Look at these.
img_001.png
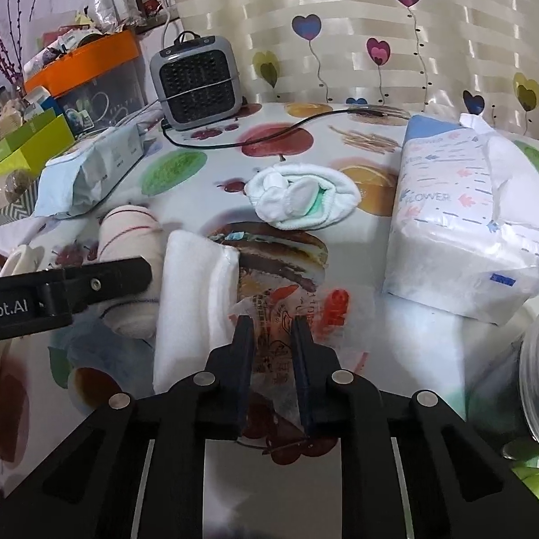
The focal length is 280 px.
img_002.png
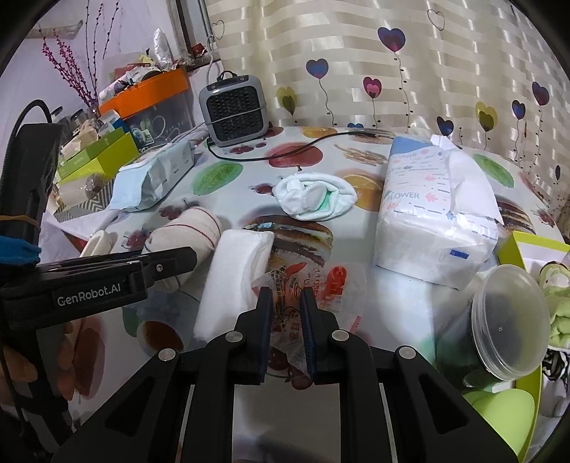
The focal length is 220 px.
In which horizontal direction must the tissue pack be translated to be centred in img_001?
Left.
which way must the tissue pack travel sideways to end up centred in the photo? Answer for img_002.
Left.
